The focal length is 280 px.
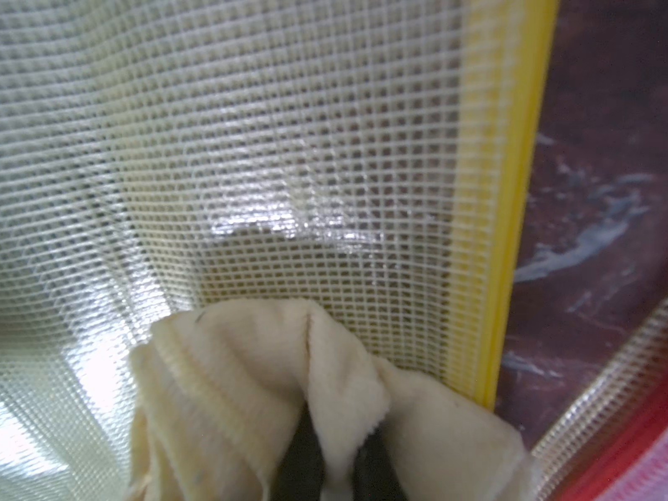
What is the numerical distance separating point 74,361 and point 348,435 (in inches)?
4.50

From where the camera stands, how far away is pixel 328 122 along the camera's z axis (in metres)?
0.064

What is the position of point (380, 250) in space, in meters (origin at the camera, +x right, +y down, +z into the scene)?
(0.012, 0.000, 0.076)

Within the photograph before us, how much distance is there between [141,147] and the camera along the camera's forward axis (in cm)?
7.6

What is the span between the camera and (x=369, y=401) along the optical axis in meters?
0.076

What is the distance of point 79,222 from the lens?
90mm

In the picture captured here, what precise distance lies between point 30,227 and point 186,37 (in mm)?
79

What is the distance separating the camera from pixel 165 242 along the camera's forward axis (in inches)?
3.50

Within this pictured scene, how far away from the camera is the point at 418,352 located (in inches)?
3.47

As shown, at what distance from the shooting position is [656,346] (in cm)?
6.8

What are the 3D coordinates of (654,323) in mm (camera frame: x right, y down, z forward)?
(76, 16, 66)

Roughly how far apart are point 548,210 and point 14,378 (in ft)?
0.609

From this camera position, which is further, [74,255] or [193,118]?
[74,255]

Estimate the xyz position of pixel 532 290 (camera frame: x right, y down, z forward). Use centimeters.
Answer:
(5.1, 0.9, 7.1)

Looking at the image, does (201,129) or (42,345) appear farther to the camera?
(42,345)

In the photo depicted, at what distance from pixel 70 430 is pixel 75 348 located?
0.046 m

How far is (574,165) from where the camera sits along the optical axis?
58 mm

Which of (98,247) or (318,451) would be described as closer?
(318,451)

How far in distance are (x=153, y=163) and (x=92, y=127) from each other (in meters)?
0.020

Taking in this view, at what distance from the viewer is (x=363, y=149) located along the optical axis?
2.57 inches

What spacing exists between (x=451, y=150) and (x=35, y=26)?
10.3 centimetres
